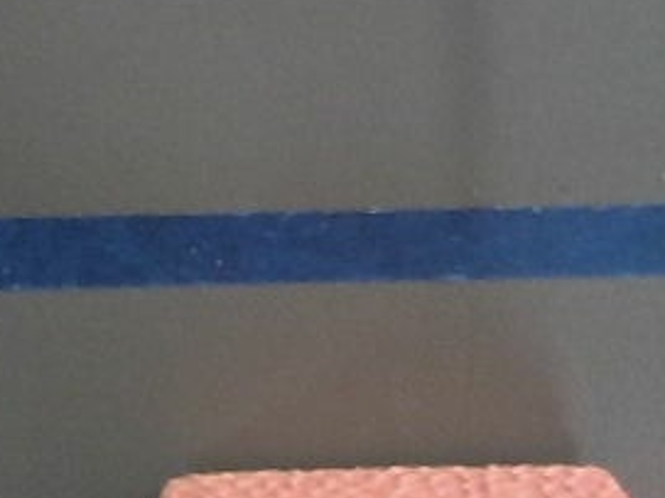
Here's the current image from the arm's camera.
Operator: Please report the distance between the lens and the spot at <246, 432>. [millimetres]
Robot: 161 mm
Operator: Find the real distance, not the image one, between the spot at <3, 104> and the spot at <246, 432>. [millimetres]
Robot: 56 mm
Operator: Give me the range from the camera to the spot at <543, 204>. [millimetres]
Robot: 158 mm
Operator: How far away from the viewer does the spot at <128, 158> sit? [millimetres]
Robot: 154 mm
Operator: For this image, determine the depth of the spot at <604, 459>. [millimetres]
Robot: 164 mm
